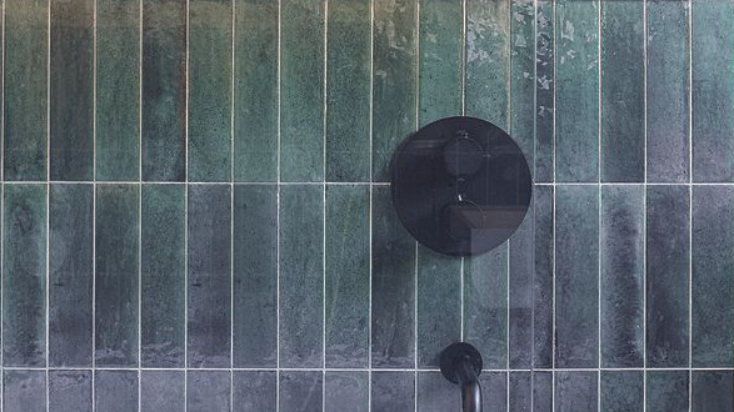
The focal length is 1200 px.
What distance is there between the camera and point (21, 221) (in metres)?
1.42

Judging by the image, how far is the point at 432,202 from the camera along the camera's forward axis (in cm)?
144

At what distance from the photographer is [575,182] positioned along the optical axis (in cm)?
218

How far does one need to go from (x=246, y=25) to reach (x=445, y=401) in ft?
1.67

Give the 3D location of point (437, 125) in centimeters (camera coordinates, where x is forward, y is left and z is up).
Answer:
(144, -8, 10)

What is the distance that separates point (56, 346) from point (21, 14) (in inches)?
15.4

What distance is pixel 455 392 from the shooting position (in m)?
1.45

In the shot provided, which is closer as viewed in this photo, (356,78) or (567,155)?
(356,78)

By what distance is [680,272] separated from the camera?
2181 millimetres

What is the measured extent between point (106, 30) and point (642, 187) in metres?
1.11

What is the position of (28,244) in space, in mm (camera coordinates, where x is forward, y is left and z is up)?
(1427, 395, -46)

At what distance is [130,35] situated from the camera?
1430 mm

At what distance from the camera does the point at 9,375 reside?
1431 mm

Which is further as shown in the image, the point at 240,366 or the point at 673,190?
the point at 673,190

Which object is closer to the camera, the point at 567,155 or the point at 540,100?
the point at 540,100

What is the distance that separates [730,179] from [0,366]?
135cm

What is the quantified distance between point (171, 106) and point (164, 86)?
0.02 meters

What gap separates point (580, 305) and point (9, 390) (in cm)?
111

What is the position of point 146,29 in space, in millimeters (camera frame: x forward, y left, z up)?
(1431, 255, 205)

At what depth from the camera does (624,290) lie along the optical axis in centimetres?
218

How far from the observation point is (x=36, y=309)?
1.43 meters
